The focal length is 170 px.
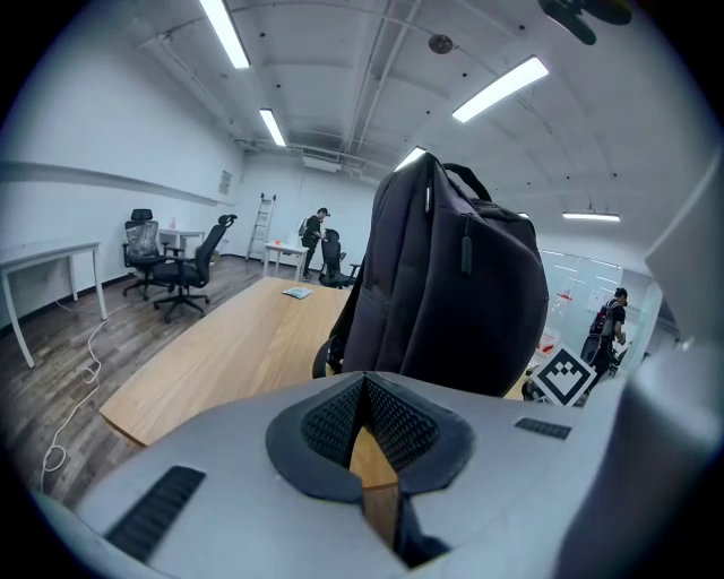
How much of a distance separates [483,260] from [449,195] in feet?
0.27

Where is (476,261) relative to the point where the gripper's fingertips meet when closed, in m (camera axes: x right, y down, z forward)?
(0.098, -0.079, 0.033)

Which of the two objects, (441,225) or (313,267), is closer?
(441,225)

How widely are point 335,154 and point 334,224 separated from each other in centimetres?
173.0

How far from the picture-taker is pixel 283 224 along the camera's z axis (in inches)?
162.00

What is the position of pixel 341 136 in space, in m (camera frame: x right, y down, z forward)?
(-0.497, -3.416, 3.043)

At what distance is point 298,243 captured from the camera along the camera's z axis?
2924mm

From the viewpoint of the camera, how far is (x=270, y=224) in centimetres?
405.6

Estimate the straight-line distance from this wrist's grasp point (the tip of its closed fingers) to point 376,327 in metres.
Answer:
0.07

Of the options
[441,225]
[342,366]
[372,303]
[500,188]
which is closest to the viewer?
[441,225]

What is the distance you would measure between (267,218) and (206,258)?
10.395ft

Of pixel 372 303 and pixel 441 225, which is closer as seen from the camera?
pixel 441 225

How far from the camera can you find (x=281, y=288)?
26.80 inches

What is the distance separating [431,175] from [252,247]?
16.626 feet

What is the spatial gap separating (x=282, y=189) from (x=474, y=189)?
16.337ft

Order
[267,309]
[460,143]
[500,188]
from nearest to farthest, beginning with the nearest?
1. [267,309]
2. [460,143]
3. [500,188]

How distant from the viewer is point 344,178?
4088 mm

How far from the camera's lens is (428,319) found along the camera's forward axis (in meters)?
0.14

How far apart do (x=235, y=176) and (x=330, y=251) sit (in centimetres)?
384.8

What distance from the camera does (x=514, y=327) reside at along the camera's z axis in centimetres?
15.5

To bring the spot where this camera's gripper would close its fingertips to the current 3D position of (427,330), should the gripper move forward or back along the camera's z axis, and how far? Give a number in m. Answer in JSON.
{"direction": "forward", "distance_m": 0.030}

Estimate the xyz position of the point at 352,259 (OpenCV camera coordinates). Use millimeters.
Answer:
(-300, -816, 4608)

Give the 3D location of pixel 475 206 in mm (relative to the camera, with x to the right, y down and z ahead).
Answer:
(198, -147, 254)

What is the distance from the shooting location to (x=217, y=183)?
284.4 centimetres

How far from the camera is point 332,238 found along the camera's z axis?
94.04 inches

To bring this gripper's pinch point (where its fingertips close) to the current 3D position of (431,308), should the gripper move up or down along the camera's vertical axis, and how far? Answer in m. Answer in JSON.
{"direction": "up", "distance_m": 0.037}

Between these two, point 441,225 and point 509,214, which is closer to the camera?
point 441,225
